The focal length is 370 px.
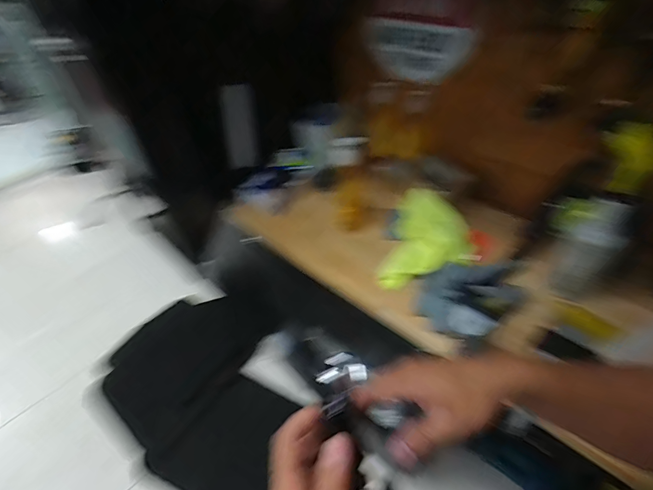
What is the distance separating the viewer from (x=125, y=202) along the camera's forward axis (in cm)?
237.8

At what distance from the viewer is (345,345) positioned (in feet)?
3.202

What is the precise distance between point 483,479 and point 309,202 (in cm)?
103.9

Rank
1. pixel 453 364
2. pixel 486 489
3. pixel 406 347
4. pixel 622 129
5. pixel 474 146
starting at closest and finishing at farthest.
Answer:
pixel 453 364, pixel 622 129, pixel 406 347, pixel 474 146, pixel 486 489

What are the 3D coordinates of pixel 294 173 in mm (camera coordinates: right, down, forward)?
(-85, -192, 1004)

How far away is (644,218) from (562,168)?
0.659 ft

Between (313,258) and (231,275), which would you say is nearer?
(313,258)

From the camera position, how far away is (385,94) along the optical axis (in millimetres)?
972

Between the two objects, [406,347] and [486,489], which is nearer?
[406,347]

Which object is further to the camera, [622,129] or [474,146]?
[474,146]

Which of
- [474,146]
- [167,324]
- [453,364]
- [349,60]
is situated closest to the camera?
[453,364]

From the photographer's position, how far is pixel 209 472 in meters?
1.741

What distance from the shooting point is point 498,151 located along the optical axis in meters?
0.858

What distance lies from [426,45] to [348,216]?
0.452 m

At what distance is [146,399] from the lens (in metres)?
1.697

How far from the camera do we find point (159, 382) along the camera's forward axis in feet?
5.634

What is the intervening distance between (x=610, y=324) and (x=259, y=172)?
2.809 feet

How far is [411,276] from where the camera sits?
789 millimetres

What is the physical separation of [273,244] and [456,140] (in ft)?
1.726

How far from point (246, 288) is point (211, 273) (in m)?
0.181

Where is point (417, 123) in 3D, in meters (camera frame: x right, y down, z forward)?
(0.237, -0.316, 0.963)

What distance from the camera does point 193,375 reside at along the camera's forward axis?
1774 millimetres

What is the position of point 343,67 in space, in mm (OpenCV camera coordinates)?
(46, -487, 1024)
